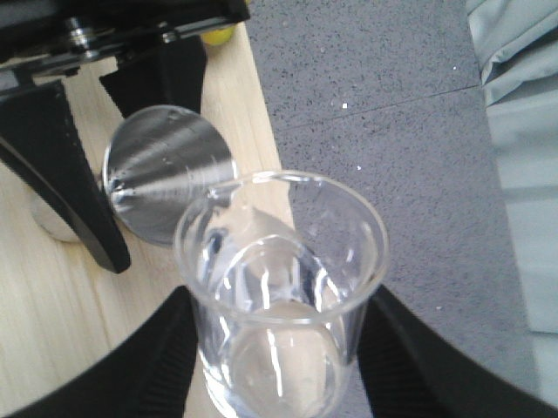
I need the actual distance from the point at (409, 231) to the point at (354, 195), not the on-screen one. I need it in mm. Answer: 258 millimeters.
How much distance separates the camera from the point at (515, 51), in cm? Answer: 47.5 centimeters.
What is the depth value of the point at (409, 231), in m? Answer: 0.432 meters.
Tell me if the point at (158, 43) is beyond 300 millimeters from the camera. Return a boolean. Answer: False
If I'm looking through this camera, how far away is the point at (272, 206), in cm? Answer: 12.1 centimeters.
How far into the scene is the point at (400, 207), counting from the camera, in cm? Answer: 42.6 centimeters.
